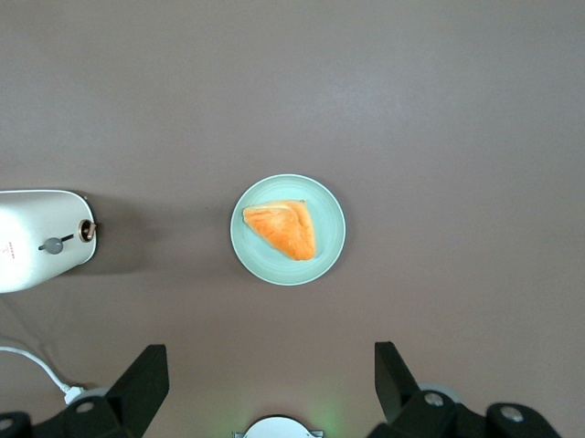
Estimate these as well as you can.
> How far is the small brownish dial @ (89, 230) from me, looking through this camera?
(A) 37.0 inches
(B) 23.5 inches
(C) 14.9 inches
B
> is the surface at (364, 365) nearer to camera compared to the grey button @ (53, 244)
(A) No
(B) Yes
A
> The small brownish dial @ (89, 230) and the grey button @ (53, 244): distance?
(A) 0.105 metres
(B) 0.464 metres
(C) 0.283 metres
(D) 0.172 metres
A
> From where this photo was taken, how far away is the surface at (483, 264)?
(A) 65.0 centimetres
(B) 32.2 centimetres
A
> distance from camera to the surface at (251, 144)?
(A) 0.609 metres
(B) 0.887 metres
A
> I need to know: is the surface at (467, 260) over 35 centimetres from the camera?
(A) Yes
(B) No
A
